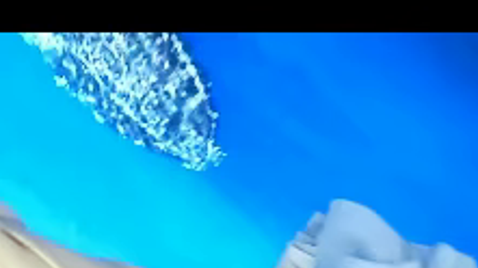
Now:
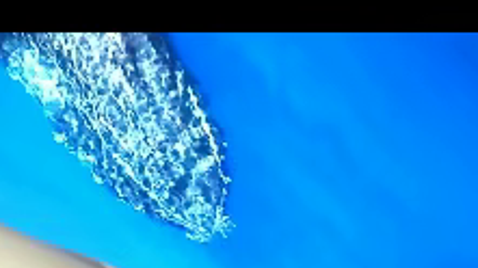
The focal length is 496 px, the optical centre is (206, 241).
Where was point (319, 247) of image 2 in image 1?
[297, 171]
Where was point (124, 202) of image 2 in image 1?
[125, 138]
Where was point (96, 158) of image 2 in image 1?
[96, 99]
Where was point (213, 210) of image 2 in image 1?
[204, 142]
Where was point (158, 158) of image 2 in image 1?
[153, 98]
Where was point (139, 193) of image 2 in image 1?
[138, 129]
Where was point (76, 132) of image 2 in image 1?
[75, 76]
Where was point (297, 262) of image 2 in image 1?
[280, 185]
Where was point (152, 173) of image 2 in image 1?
[148, 112]
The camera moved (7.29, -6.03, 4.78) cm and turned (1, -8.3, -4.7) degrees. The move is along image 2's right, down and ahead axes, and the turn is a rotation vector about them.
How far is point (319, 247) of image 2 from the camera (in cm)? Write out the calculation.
In image 1: (297, 171)
Lens distortion: small
Without the rotation = (297, 171) rotated by (-1, 8.3, 4.7) degrees = (379, 188)
Parallax in x = 379 - 319 = 60 px
Pixels from centre = 379 - 206 = 173 px
Depth = (focal length * move right - pixels from centre * move ahead) / parallax = (496 * 7.29 - 173 * 4.78) / 60 = (3615.84 - 826.94) / 60 = 2788.9 / 60 = 46.5 cm
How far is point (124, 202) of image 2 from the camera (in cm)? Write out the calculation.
In image 1: (125, 138)
Lens distortion: small
Without the rotation = (125, 138) rotated by (-1, 8.3, 4.7) degrees = (206, 145)
Parallax in x = 206 - 124 = 82 px
Pixels from centre = 206 - 206 = 0 px
Depth = (focal length * move right - pixels from centre * move ahead) / parallax = (496 * 7.29 - 0 * 4.78) / 82 = (3615.84 - 0) / 82 = 3615.84 / 82 = 44.1 cm
